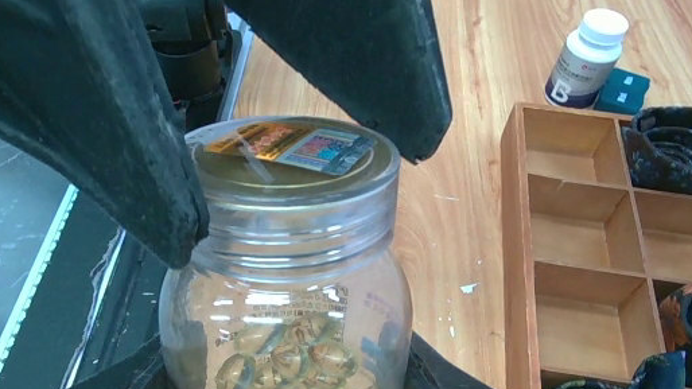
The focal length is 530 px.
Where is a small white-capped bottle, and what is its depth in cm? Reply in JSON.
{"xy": [590, 57], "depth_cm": 48.0}
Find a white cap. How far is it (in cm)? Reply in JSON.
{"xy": [605, 27], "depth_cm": 46.7}
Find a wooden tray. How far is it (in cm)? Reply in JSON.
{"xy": [598, 246], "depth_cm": 44.0}
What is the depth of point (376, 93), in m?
0.12
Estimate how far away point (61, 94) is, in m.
0.07
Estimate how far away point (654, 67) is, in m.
0.57
